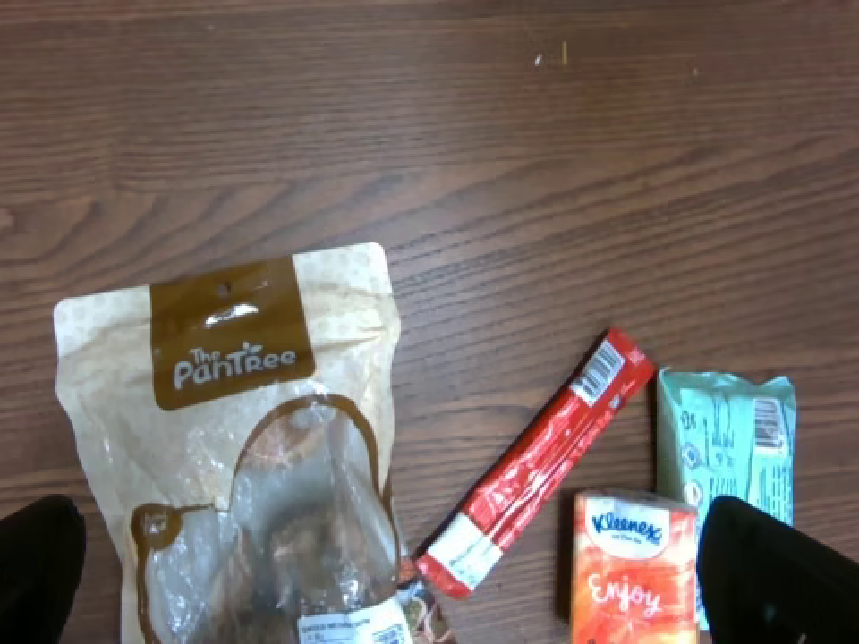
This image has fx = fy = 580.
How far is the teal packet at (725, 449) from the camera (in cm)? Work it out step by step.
True size ≈ 7.2 cm
Opposite edges: (657, 448), (793, 451)
Apparent size = sqrt((793 - 657)^2 + (451 - 448)^2) = 136 px
Depth = focal length * true size / apparent size = 580 * 7.2 / 136 = 30.7 cm
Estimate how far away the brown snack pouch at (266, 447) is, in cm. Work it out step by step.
True size ≈ 14.1 cm
Opposite edges: (79, 455), (390, 443)
Apparent size = sqrt((390 - 79)^2 + (455 - 443)^2) = 311 px
Depth = focal length * true size / apparent size = 580 * 14.1 / 311 = 26.3 cm
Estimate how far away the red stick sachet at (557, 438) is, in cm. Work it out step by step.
True size ≈ 15.6 cm
Opposite edges: (436, 583), (634, 347)
Apparent size = sqrt((634 - 436)^2 + (583 - 347)^2) = 308 px
Depth = focal length * true size / apparent size = 580 * 15.6 / 308 = 29.4 cm
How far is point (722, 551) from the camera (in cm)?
8.8
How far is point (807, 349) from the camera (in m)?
0.329
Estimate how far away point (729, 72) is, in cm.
33.6
